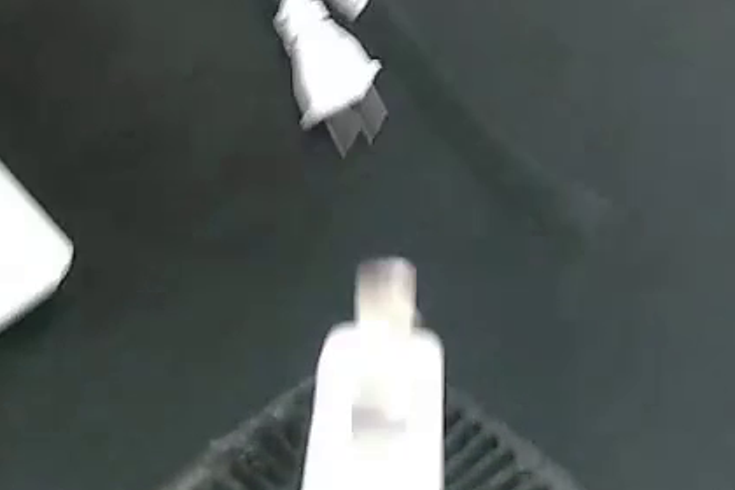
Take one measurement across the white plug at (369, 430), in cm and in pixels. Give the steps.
True size ≈ 1.7 cm
Opposite edges: (312, 423), (441, 440)
Size in pixels = √((441 - 312)² + (440 - 423)²) = 130 px
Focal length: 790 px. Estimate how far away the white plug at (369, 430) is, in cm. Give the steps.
Distance = focal length · true size / size in pixels = 790 · 1.7 / 130 = 10.3 cm
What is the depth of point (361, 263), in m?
0.28
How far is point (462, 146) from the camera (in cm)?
30.9
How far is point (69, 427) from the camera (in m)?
0.23
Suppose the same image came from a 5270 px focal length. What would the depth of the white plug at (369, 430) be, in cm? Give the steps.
Distance = focal length · true size / size in pixels = 5270 · 1.7 / 130 = 68.9 cm
